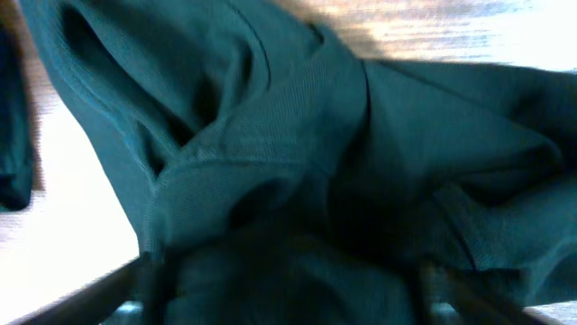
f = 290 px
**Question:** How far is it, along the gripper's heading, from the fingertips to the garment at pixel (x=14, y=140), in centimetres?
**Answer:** 7.5

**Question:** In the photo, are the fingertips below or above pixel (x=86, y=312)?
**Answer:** above

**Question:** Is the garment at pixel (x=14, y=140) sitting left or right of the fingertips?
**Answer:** left

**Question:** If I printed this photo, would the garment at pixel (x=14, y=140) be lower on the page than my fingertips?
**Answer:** no

